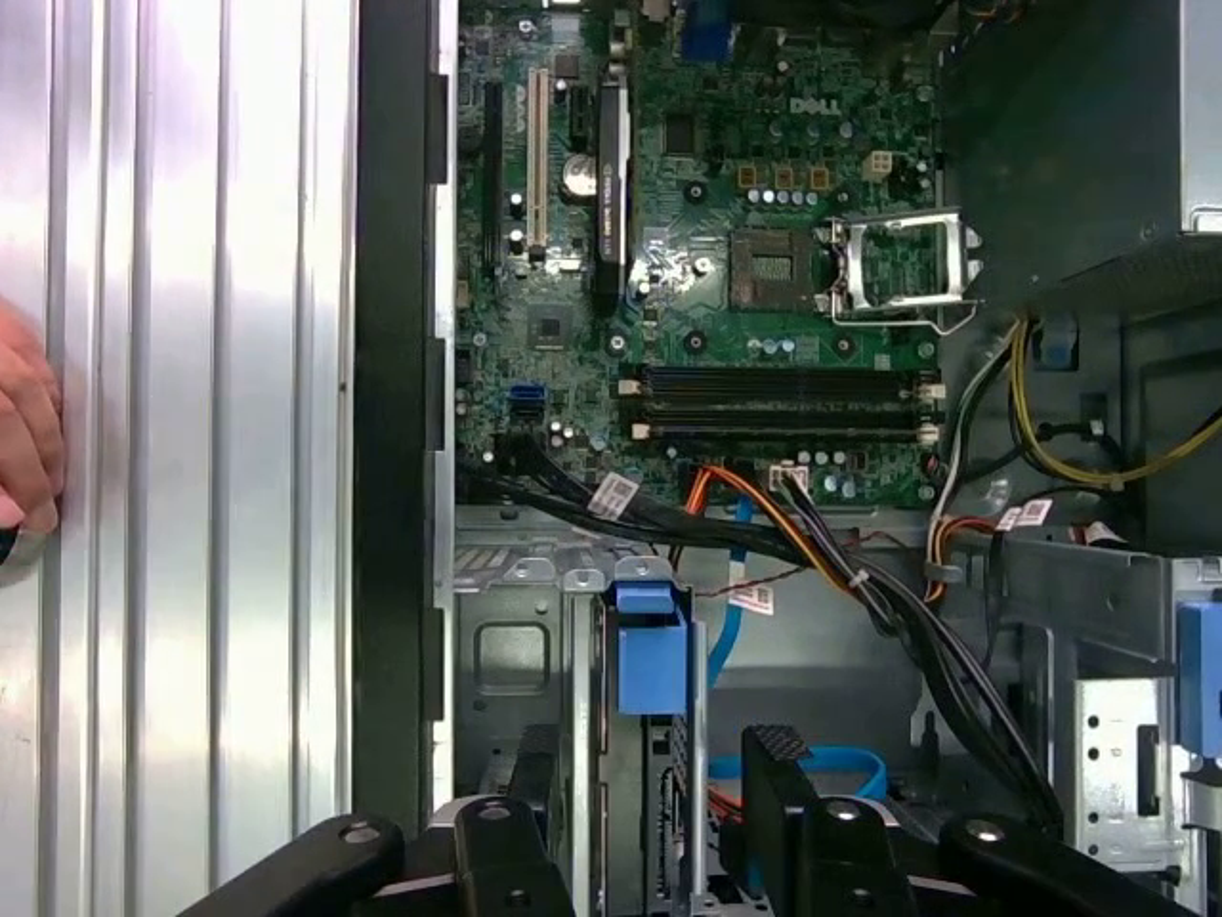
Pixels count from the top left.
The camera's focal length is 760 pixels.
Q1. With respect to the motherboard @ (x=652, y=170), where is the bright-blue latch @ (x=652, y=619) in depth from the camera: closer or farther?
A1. closer

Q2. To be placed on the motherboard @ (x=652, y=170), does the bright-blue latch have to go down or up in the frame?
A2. up

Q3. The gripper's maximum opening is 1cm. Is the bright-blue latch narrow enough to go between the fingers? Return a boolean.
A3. false

